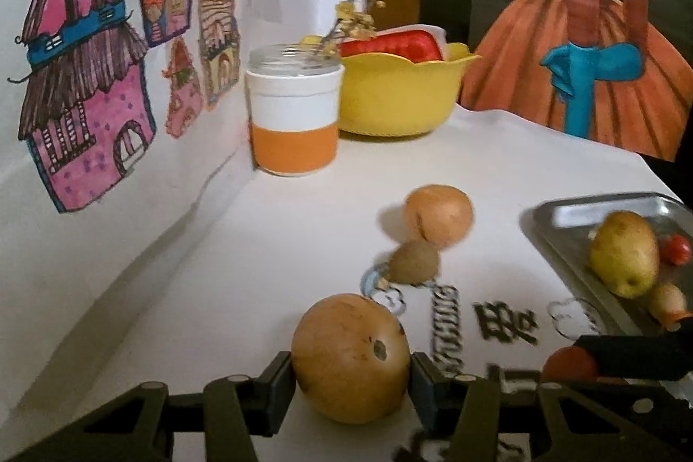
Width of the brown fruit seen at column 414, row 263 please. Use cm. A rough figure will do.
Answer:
3 cm
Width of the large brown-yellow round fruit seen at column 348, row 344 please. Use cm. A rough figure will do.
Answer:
4 cm
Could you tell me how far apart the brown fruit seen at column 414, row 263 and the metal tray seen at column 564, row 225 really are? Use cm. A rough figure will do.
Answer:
15 cm
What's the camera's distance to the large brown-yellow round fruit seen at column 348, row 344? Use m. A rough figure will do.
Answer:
0.14 m
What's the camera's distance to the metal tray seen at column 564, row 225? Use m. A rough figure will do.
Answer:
0.28 m
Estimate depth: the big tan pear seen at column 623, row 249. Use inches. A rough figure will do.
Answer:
8 in
